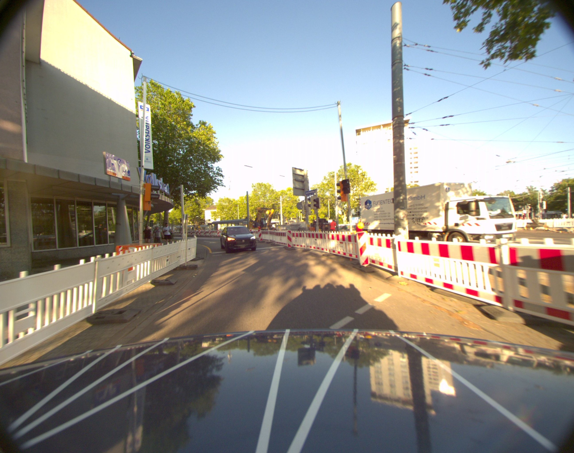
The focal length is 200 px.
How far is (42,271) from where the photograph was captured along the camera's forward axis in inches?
303

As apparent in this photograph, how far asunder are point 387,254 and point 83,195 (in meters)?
11.7

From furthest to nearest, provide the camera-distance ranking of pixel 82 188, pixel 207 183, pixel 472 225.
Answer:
pixel 207 183 > pixel 472 225 > pixel 82 188

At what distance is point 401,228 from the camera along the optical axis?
10707 mm

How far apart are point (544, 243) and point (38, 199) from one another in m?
25.7

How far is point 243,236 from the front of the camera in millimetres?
12456

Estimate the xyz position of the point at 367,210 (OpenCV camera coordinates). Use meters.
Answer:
(6.01, -1.36, 15.33)

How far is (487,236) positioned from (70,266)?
1805 cm

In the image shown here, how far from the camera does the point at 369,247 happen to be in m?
6.19

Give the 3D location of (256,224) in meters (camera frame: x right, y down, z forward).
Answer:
(-5.11, -0.65, 32.69)

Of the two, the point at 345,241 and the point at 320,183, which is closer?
the point at 345,241

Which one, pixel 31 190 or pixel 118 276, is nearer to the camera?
pixel 118 276

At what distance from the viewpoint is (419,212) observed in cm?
1138

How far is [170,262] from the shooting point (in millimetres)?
7036

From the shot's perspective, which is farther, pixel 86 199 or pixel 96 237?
pixel 96 237

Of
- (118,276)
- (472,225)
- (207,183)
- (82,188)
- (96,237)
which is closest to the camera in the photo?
(118,276)

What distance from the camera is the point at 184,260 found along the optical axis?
7.78 m

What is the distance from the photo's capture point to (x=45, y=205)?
369 inches

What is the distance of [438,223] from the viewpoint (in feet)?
34.2

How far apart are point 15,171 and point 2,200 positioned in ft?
5.23

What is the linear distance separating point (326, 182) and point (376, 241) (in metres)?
48.4

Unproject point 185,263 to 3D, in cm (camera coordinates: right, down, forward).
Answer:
(-432, 145, 850)

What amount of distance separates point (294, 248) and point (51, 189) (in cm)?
1057
